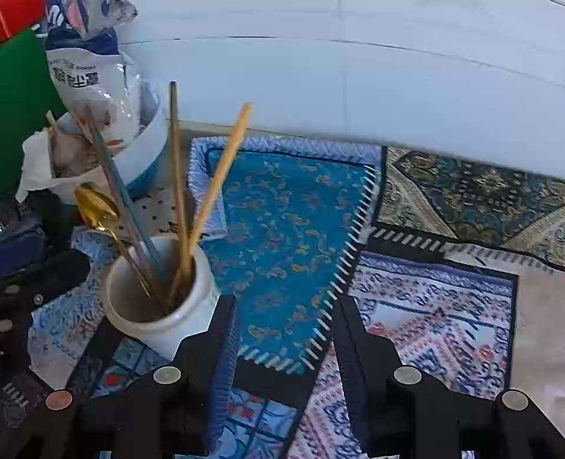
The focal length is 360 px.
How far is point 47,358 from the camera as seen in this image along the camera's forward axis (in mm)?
330

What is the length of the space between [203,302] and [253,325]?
91mm

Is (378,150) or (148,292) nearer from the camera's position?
(148,292)

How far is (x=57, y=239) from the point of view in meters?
0.364

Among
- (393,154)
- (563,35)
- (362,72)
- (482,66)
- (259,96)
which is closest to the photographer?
(563,35)

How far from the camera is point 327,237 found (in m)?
0.385

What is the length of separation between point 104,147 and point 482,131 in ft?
1.175

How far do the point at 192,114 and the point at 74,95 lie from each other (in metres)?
0.172

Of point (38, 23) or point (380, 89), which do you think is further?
point (38, 23)

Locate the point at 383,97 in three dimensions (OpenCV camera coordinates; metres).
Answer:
(0.103, -0.132, 0.337)

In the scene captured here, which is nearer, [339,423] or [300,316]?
[339,423]

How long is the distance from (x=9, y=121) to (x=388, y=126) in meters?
0.491

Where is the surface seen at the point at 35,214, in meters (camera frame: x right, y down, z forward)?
(-0.313, -0.016, 0.381)

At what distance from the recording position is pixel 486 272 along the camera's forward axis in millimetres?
326

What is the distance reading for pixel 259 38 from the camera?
1.106 ft

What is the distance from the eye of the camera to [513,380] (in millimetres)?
256

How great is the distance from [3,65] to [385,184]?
52.5 centimetres

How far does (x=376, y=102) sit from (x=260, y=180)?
0.580 ft

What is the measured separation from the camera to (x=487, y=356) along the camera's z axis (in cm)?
27.8

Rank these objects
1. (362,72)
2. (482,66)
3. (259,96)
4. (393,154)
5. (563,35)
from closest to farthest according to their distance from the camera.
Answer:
(563,35) < (482,66) < (362,72) < (393,154) < (259,96)

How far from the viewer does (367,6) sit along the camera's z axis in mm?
268

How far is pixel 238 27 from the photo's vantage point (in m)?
0.335

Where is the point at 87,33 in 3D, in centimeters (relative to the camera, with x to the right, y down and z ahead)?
(-17.1, -17.0, 24.8)
